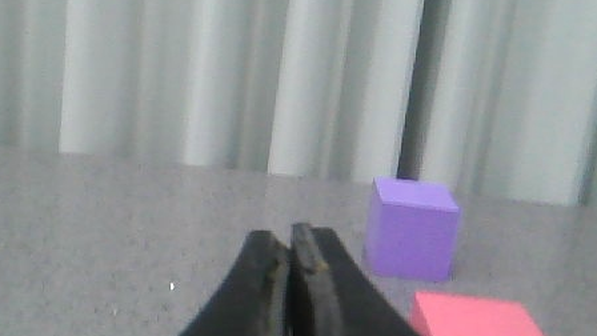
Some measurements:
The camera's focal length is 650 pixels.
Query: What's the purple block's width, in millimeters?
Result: Approx. 67 mm.
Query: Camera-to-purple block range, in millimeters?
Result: Approx. 507 mm.
